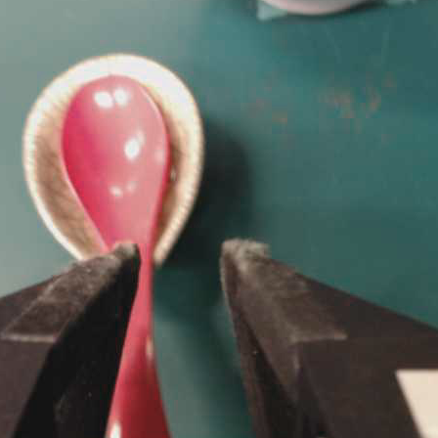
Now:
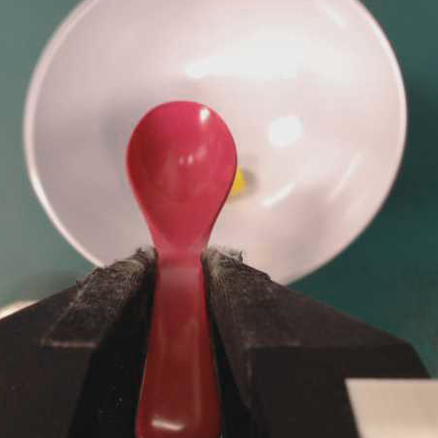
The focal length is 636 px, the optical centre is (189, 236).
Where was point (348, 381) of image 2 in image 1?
on the gripper
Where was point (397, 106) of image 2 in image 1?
out of view
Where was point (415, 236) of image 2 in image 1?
out of view
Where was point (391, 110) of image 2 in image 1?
out of view
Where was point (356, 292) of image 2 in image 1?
out of view
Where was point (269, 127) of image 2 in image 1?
out of view
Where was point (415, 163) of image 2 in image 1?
out of view
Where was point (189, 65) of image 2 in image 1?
out of view
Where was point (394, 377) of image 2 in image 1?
on the gripper
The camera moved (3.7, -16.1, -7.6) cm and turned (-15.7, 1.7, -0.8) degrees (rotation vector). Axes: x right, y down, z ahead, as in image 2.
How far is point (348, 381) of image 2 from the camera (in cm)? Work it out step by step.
In image 1: it moves with the camera, so can't triangulate
Estimated depth: about 8.1 cm
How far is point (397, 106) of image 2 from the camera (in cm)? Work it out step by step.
In image 1: out of view, so can't triangulate
Estimated depth: about 25.0 cm
